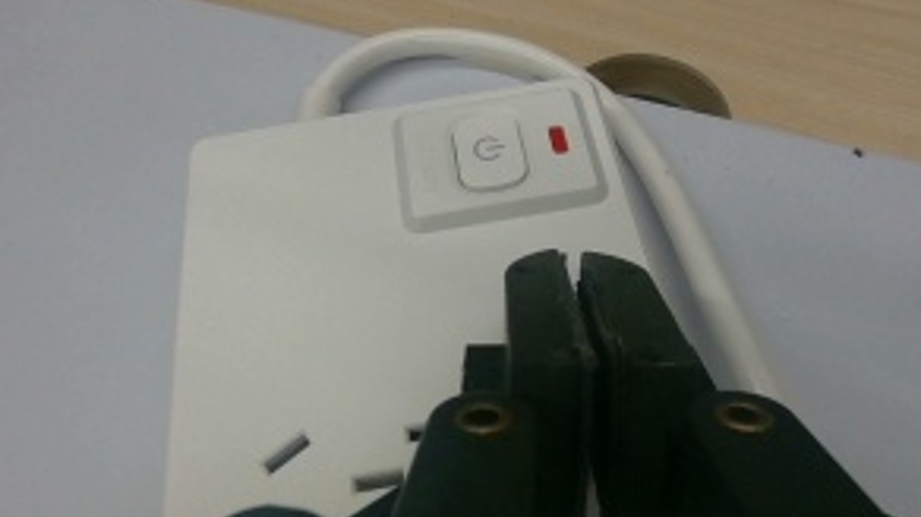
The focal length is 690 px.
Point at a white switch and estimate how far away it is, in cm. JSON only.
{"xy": [484, 137], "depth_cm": 13.4}
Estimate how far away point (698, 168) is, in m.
0.16
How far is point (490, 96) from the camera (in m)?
0.14
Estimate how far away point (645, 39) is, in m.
0.22
